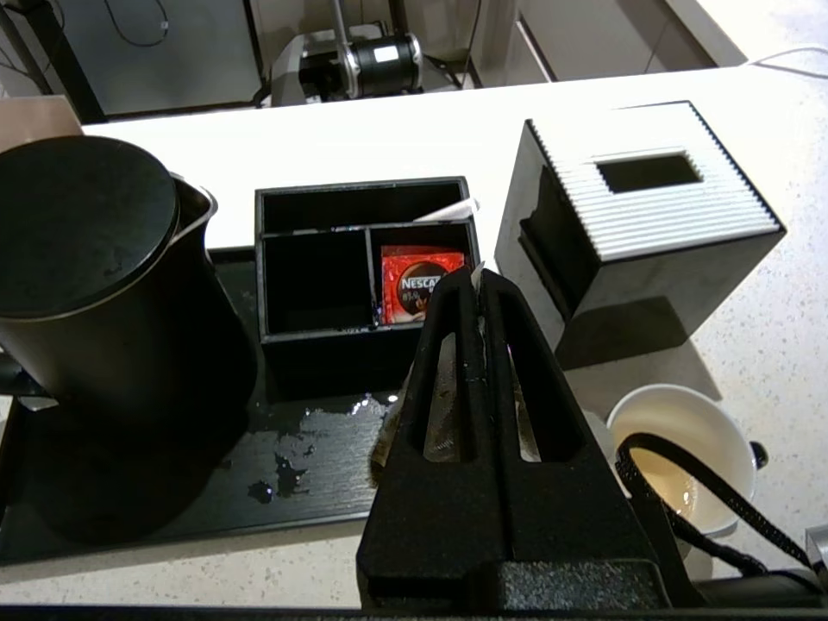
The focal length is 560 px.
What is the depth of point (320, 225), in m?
0.449
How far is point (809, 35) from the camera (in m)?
0.747
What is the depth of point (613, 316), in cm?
39.3
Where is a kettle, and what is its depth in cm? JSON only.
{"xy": [57, 242], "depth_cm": 26.8}
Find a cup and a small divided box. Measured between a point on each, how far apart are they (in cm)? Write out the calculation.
Cup: at (666, 410), depth ≈ 36.0 cm
Small divided box: at (336, 352), depth ≈ 40.5 cm
Difference across the image ≈ 22.2 cm
Depth difference = 40.5 − 36.0 = 4.5 cm
Distance = √(difference across the image² + depth difference²) = √(22.2² + 4.5²) = 22.7 cm
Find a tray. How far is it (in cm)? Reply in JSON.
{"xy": [79, 498], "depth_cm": 37.5}
